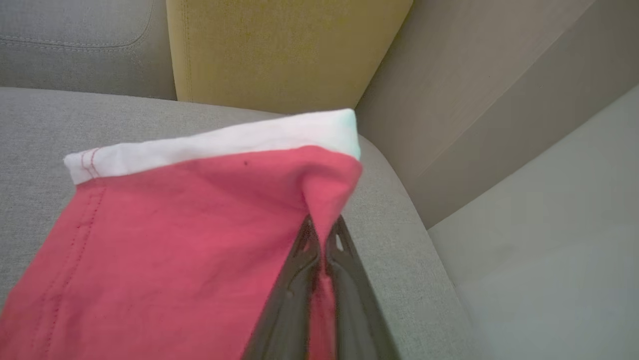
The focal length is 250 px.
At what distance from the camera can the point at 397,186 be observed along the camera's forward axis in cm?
33.6

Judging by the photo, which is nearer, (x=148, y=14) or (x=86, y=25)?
(x=86, y=25)

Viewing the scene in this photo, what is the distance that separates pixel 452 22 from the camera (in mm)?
314

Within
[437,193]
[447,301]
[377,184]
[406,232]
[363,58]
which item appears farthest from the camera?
[437,193]

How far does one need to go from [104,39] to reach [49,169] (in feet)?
0.906

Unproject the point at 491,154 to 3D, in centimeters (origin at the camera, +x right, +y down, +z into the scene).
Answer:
(26.0, -6.9, 36.7)

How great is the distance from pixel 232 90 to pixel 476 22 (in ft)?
1.080

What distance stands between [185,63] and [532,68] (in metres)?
0.421

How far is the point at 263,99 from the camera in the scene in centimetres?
38.1

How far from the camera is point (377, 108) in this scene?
44.7cm

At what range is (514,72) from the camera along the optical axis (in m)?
0.256

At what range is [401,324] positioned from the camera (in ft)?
0.692

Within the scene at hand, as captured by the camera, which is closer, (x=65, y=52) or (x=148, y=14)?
(x=65, y=52)

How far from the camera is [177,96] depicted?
1.303 ft

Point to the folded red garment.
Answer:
[189, 220]

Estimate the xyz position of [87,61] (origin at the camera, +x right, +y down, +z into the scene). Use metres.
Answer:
(-0.320, -0.191, 0.322)

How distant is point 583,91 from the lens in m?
0.290

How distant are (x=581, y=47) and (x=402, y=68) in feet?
0.709
